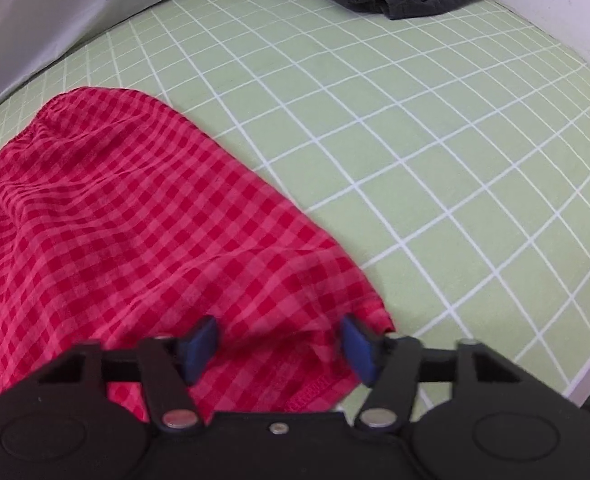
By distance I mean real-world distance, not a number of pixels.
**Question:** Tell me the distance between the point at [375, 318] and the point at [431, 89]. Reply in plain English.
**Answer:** The distance is about 20.5 centimetres.

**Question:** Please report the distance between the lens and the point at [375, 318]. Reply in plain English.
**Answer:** About 13.9 centimetres.

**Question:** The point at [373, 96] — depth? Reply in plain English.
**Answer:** I'd estimate 24.3 centimetres.

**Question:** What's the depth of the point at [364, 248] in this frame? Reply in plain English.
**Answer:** Somewhere near 18.4 centimetres.

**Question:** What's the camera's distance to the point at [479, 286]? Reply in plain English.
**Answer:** About 16.6 centimetres from the camera.

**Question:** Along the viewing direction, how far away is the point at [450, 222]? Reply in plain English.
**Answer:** Approximately 18.6 centimetres.

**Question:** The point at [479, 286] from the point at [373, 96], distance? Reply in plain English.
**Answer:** I'd say 16.3 centimetres.

